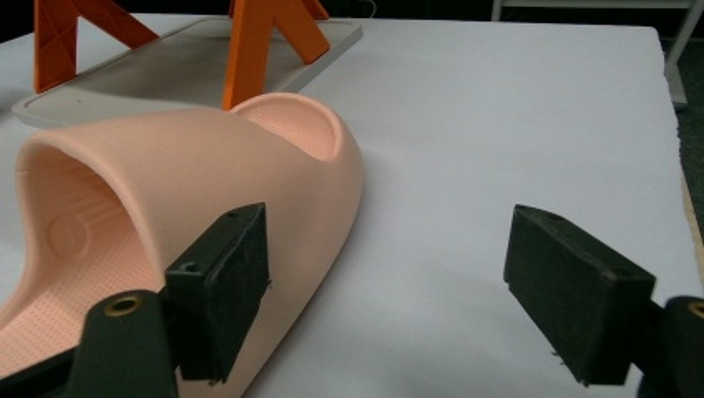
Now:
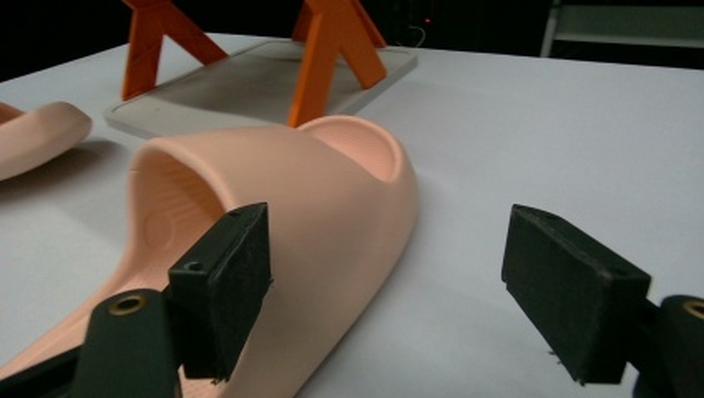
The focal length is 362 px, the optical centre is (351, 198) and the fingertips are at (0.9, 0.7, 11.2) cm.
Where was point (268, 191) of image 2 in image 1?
[180, 181]
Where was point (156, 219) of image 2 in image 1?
[64, 225]
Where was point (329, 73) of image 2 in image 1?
[264, 50]
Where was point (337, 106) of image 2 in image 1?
[279, 84]
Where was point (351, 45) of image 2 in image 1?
[286, 18]
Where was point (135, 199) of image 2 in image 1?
[30, 205]
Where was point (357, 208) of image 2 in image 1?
[292, 191]
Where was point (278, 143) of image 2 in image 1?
[196, 128]
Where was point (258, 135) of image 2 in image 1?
[171, 120]
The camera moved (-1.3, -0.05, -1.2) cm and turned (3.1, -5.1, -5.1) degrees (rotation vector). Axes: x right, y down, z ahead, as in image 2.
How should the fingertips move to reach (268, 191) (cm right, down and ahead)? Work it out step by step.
In image 1: (180, 181)
Lens distortion: small
Without the rotation = (180, 181) rotated by (-3.1, 5.1, 5.1) degrees = (219, 188)
Parallax in x = 219 - 268 = -49 px
Pixels from centre = 219 - 351 = -132 px
Depth = (focal length * move right - pixels from centre * move ahead) / parallax = (362 * (-1.3) - (-132) * (-1.2)) / (-49) = (-470.6 - 158.4) / (-49) = -629 / (-49) = 12.8 cm
Right of the camera = (x - centre x) * depth / focal length = (268 - 351) * 12.8 / 362 = -2.9 cm
Down from the camera = (y - centre y) * depth / focal length = (191 - 198) * 12.8 / 362 = -0.2 cm
Offset = (right, down, depth) - fingertips = (-2.9, -0.2, 12.8) - (0.9, 0.7, 11.2) = (-3.8, -0.9, 1.6) cm
Between the fingers? no
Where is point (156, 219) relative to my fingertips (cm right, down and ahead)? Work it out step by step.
In image 1: (64, 225)
Lens distortion: small
Without the rotation = (64, 225) rotated by (-3.1, 5.1, 5.1) degrees = (110, 220)
Parallax in x = 110 - 156 = -46 px
Pixels from centre = 110 - 351 = -241 px
Depth = (focal length * move right - pixels from centre * move ahead) / parallax = (362 * (-1.3) - (-241) * (-1.2)) / (-46) = (-470.6 - 289.2) / (-46) = -759.8 / (-46) = 16.5 cm
Right of the camera = (x - centre x) * depth / focal length = (156 - 351) * 16.5 / 362 = -8.9 cm
Down from the camera = (y - centre y) * depth / focal length = (219 - 198) * 16.5 / 362 = 1.0 cm
Offset = (right, down, depth) - fingertips = (-8.9, 1.0, 16.5) - (0.9, 0.7, 11.2) = (-9.8, 0.3, 5.3) cm
Between the fingers? no
